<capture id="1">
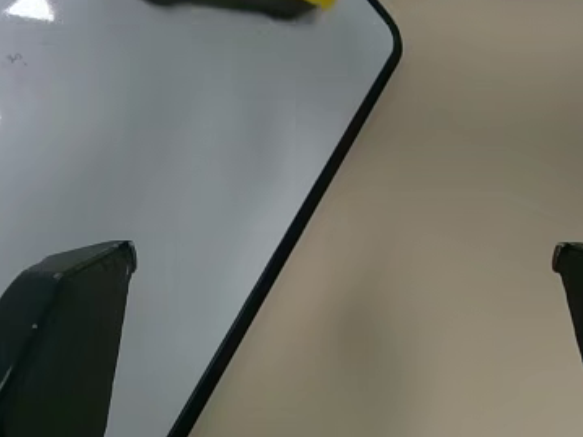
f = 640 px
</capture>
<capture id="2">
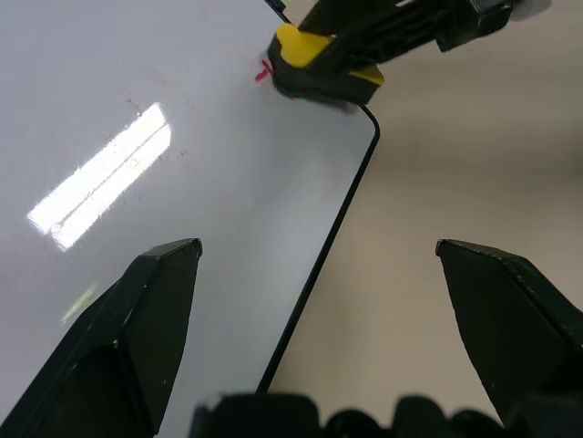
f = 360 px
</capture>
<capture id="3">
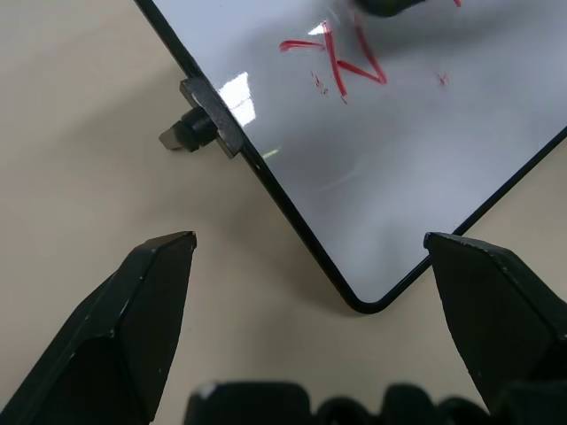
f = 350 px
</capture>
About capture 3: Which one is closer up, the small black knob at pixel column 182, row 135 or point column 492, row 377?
point column 492, row 377

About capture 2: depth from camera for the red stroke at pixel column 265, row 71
208 mm

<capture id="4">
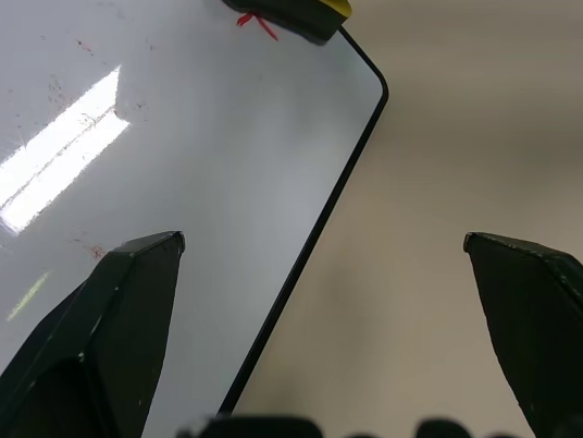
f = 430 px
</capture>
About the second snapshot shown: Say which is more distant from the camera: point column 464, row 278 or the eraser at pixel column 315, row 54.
the eraser at pixel column 315, row 54

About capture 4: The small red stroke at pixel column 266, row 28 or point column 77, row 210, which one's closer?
point column 77, row 210

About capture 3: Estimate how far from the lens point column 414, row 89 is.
161 mm

